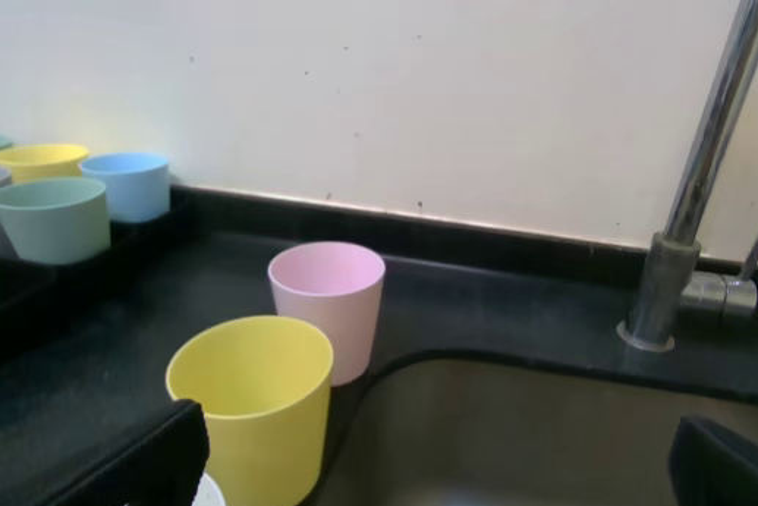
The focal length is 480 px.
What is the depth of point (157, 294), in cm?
41.8
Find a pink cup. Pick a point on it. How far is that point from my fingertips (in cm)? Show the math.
Where the fingertips would meet: pixel (444, 416), depth ≈ 9.9 cm
Pink cup: pixel (326, 307), depth ≈ 29.6 cm
Forward = object depth - fingertip depth = 29.6 - 9.9 = 19.7 cm
Right of the fingertips ≈ -7.2 cm
Down from the fingertips ≈ -0.7 cm
Distance = √(forward² + right² + down²) = √(19.7² + (-7.2)² + (-0.7)²) = 21.0 cm
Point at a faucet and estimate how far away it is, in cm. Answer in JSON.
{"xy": [703, 176], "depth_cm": 34.7}
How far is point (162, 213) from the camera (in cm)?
47.9
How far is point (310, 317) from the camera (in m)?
0.30
